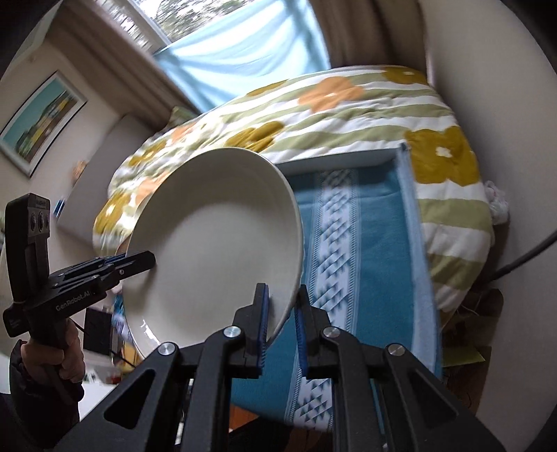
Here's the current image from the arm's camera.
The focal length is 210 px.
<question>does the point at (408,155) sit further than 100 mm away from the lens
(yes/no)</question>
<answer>yes</answer>
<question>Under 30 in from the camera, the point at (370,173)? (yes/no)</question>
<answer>yes</answer>
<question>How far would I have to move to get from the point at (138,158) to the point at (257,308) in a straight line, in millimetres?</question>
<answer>1368</answer>
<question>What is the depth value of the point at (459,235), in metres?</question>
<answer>0.320</answer>
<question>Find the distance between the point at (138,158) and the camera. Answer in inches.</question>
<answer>40.9</answer>
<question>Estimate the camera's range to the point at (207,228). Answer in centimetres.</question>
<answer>16.5</answer>
